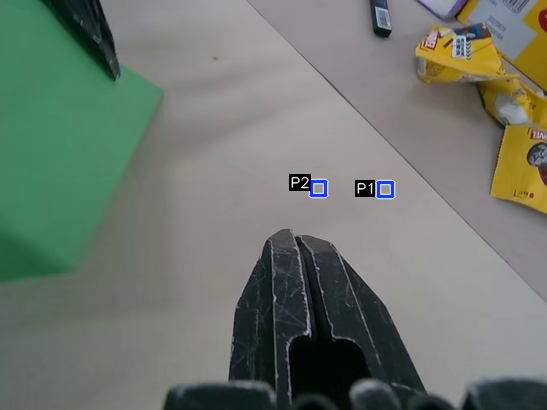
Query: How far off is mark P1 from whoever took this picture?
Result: The camera is 21 cm from mark P1.
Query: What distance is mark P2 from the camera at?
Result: About 20 cm.
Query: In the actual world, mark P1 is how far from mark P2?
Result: Around 5 cm.
